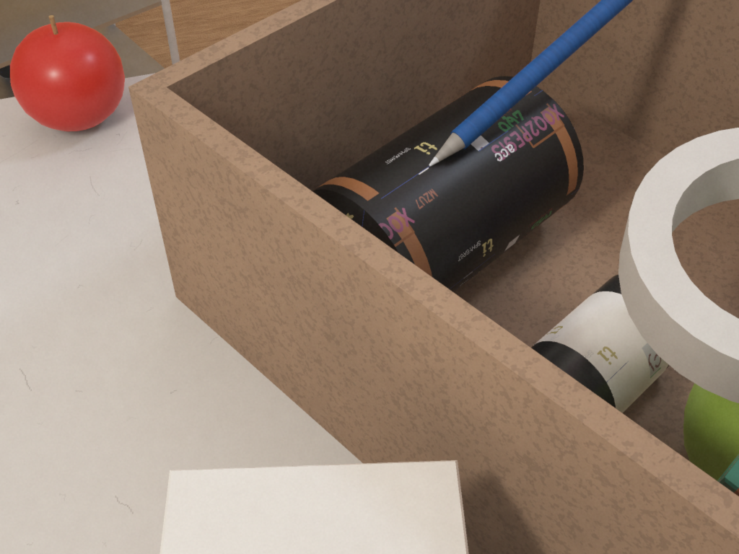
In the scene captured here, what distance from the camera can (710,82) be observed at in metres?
0.462

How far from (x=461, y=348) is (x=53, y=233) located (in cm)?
27.2

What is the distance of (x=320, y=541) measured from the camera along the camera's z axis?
266 millimetres

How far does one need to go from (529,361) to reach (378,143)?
233 millimetres

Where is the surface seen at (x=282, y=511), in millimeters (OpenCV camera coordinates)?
(-25, 69, 273)

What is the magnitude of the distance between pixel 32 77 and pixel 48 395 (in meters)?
0.179

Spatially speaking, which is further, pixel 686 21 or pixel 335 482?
pixel 686 21

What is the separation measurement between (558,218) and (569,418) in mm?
234

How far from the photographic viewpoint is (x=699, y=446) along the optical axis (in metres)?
0.334

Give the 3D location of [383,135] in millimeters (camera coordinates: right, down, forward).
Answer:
(7, -72, 475)

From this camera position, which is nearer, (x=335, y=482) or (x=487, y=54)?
(x=335, y=482)

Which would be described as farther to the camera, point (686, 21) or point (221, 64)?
point (686, 21)

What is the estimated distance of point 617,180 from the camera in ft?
1.619

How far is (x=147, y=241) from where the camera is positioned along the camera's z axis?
0.466 meters

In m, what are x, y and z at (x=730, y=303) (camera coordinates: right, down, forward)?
(0.168, 0.012, 0.435)

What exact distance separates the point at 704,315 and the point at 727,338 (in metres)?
0.010

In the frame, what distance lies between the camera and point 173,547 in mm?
265

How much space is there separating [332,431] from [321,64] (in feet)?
0.523

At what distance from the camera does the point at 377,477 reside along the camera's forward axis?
11.03 inches

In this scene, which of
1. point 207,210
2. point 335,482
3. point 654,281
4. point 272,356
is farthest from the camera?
point 272,356

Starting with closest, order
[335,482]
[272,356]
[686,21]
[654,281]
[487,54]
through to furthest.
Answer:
1. [335,482]
2. [654,281]
3. [272,356]
4. [686,21]
5. [487,54]

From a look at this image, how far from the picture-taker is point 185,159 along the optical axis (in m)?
0.350

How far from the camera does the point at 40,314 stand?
43.3cm
